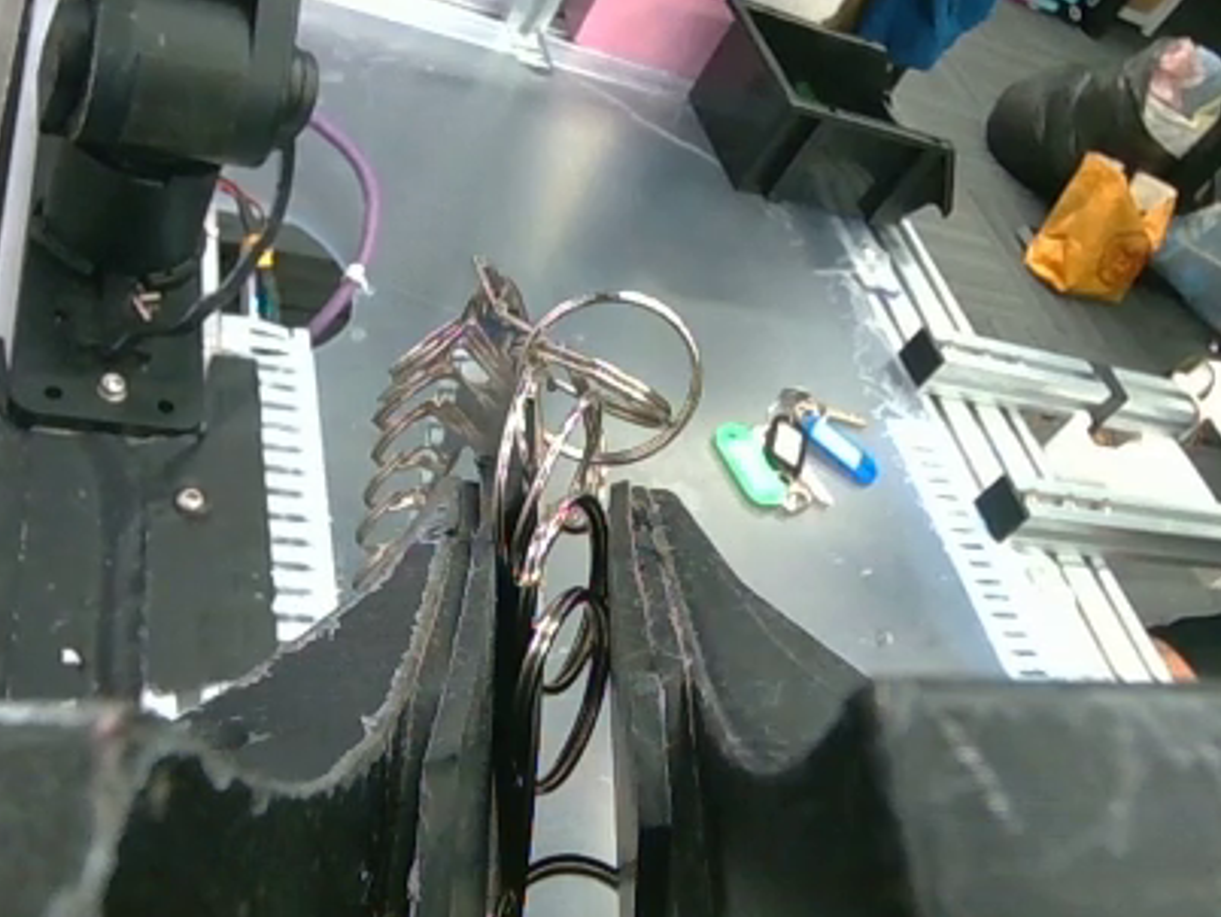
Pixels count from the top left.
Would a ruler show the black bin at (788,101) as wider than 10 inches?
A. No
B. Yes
A. No
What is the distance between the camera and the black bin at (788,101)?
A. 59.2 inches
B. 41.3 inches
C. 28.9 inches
C. 28.9 inches
